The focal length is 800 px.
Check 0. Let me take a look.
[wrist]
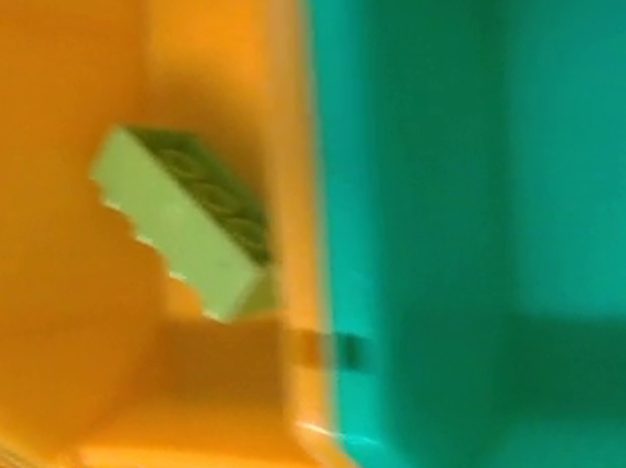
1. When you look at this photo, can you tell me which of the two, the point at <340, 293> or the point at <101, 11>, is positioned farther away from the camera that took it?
The point at <101, 11>.
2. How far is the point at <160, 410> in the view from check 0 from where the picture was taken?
245 millimeters.
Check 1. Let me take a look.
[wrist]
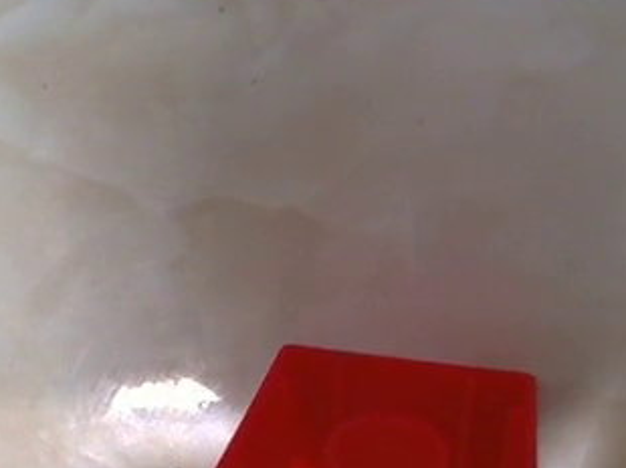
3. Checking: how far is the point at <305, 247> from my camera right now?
95 millimeters.
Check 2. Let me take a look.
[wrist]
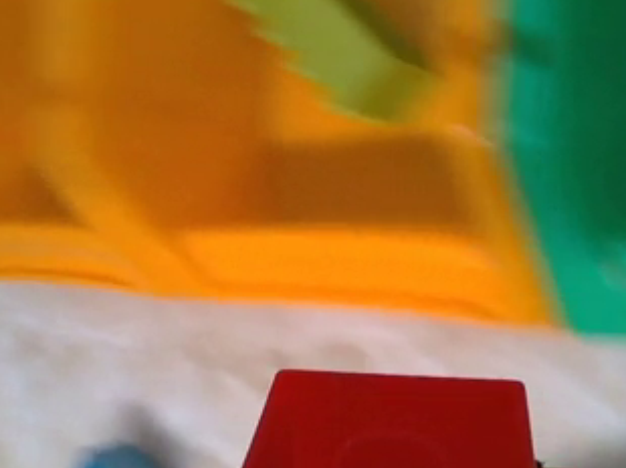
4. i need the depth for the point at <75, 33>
206 millimeters.
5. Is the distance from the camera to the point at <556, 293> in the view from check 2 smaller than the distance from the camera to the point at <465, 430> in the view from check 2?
No.
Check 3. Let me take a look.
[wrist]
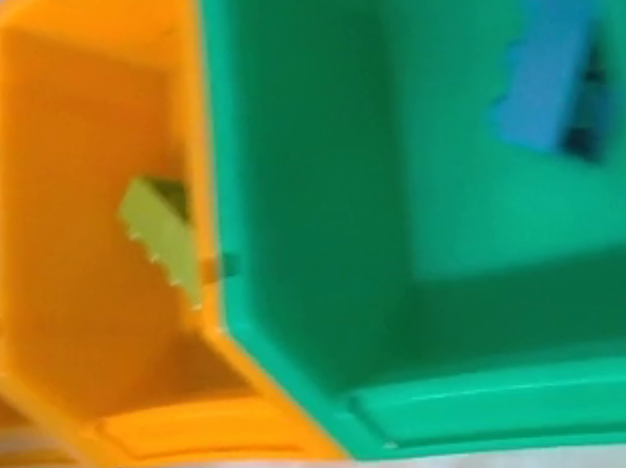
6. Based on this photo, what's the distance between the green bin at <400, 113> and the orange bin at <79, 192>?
130 millimeters.
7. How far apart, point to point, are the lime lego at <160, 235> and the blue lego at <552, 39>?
166 millimeters.
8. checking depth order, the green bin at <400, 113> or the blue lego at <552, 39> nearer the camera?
The blue lego.
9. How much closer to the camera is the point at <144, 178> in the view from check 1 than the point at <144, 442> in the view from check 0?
126 millimeters.
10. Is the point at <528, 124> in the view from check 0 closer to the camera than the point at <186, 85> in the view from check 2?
Yes.
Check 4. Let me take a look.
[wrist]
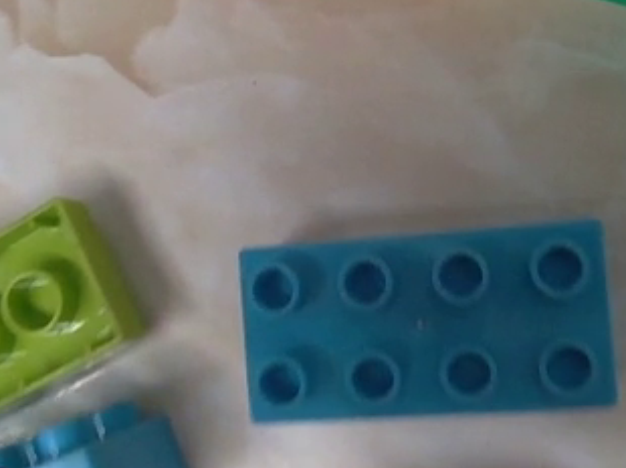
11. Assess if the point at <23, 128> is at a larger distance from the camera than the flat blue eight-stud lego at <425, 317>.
Yes.
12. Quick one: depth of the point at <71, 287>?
163 millimeters.
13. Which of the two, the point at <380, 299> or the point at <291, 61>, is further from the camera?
The point at <291, 61>.
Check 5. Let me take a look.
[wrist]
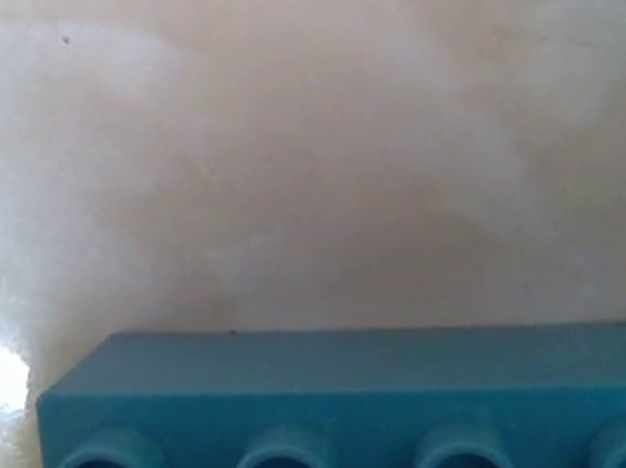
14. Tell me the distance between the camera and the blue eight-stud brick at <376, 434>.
73 millimeters.
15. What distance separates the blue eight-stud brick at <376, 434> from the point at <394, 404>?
3 millimeters.
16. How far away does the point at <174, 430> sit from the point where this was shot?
75 millimeters.
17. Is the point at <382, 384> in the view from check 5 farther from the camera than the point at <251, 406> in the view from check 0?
No.
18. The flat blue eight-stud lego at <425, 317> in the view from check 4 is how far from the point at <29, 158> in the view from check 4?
96 millimeters.
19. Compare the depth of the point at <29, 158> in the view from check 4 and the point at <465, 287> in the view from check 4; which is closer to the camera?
The point at <465, 287> in the view from check 4.
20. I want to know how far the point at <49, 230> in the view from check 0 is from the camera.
228 millimeters.
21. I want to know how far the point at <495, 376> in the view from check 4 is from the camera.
127 millimeters.
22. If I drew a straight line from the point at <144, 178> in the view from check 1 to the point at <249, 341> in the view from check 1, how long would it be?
24 millimeters.
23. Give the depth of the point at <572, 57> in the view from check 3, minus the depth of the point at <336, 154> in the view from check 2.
-55 millimeters.
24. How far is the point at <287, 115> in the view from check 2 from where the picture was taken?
261 millimeters.
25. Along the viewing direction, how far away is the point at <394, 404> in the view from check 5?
72 millimeters.
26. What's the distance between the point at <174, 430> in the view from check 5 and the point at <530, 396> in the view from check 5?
33 millimeters.
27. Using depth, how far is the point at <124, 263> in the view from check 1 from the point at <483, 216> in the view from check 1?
45 millimeters.
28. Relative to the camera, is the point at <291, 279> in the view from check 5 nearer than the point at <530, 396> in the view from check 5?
No.
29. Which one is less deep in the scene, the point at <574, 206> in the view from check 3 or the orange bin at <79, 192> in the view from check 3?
The point at <574, 206> in the view from check 3.
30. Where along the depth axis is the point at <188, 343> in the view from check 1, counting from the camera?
105 millimeters.
